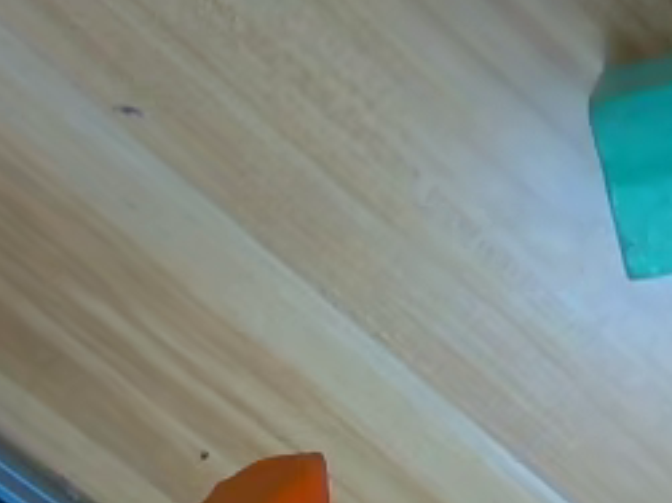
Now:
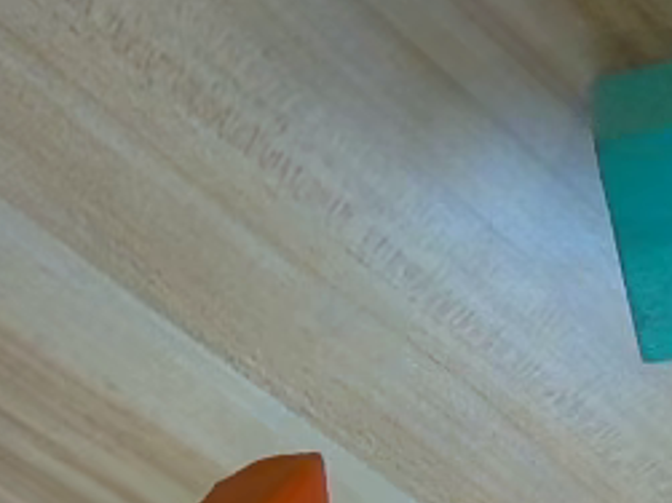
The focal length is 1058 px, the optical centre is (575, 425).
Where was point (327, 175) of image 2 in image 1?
[402, 145]
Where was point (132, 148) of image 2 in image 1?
[259, 123]
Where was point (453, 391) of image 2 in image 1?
[496, 323]
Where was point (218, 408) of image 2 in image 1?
[313, 333]
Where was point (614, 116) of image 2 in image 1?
[606, 90]
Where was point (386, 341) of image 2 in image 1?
[444, 280]
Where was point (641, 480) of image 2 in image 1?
[647, 404]
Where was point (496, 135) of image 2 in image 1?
[530, 114]
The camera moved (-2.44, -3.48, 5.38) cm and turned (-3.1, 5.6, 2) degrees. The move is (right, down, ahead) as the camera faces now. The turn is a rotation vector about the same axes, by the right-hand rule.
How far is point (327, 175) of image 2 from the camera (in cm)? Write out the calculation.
In image 1: (402, 145)
Lens distortion: small
With the camera's turn undone = (402, 145) rotated by (3.1, -5.6, -2) degrees = (279, 84)
Parallax in y = 84 - 175 = -91 px
Pixels from centre = 84 - 425 = -341 px
Depth = (focal length · move down - pixels from centre · move ahead) / parallax = (1058 · (-3.48) - (-341) · 5.38) / (-91) = (-3681.84 - (-1834.58)) / (-91) = -1847.26 / (-91) = 20.3 cm
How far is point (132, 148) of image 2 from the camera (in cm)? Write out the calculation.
In image 1: (259, 123)
Lens distortion: small
With the camera's turn undone = (259, 123) rotated by (3.1, -5.6, -2) degrees = (124, 62)
Parallax in y = 62 - 148 = -86 px
Pixels from centre = 62 - 425 = -363 px
Depth = (focal length · move down - pixels from centre · move ahead) / parallax = (1058 · (-3.48) - (-363) · 5.38) / (-86) = (-3681.84 - (-1952.94)) / (-86) = -1728.9 / (-86) = 20.1 cm
